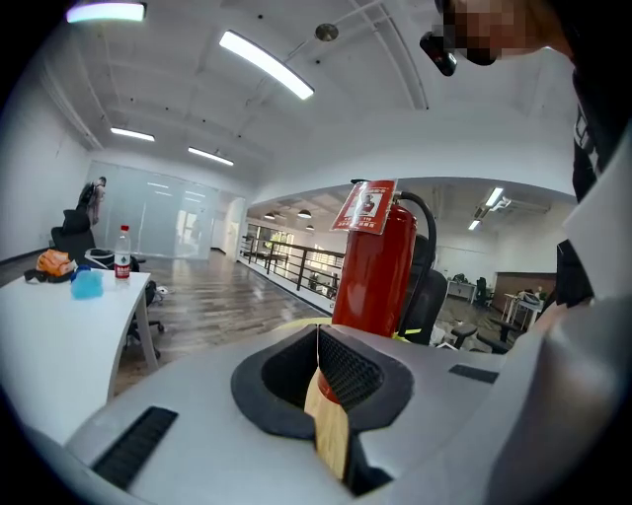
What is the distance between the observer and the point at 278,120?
2.811 m

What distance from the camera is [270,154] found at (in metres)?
4.198

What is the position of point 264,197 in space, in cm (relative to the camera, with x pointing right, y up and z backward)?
(-168.1, 171.9, -441.9)

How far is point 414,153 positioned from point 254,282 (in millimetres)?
3858

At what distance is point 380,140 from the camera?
2.005 m

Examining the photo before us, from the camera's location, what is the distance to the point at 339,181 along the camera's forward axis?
2.511 metres

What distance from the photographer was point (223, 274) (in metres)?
3.262

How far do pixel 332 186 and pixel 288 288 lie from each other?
222.8 cm

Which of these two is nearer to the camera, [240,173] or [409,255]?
[409,255]

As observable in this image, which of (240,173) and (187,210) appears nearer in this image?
(187,210)

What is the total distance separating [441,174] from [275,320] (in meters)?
2.896

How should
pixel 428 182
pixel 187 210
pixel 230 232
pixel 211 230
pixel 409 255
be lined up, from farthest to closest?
pixel 230 232 > pixel 211 230 > pixel 187 210 > pixel 428 182 > pixel 409 255

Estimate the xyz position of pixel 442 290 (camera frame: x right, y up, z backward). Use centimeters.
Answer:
(55.7, -17.2, -53.5)

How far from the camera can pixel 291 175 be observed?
352.1cm

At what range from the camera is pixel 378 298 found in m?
0.232

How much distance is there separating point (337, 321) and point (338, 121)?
12.458ft

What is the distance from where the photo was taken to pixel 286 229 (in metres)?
5.451
